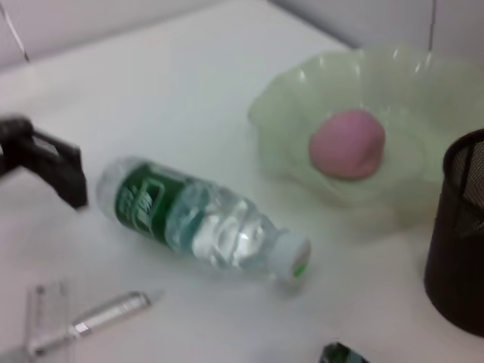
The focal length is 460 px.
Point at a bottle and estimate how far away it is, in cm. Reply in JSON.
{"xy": [205, 228], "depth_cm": 32.1}
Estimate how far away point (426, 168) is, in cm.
40.0
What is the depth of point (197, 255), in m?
0.33
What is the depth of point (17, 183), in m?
0.46
